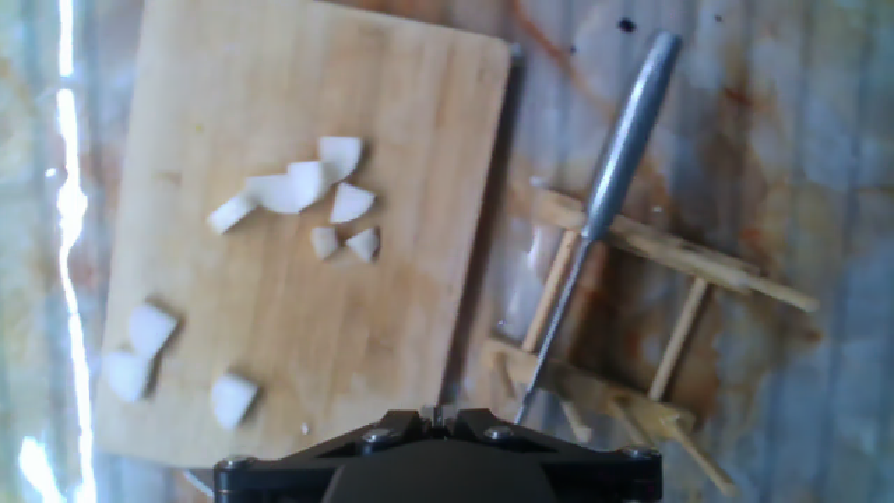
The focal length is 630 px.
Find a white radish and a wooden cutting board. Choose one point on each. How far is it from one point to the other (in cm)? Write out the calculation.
White radish: at (355, 200), depth: about 40.9 cm
Wooden cutting board: at (271, 71), depth: about 40.9 cm
Difference in the image plane: about 9.9 cm
Depth difference = 40.9 - 40.9 = 0.0 cm
Straight-line distance = sqrt(difference in the image plane^2 + depth difference^2) = sqrt(9.9^2 + 0.0^2) = 9.9 cm
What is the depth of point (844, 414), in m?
0.456
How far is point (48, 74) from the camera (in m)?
0.426
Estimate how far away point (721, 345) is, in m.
0.450
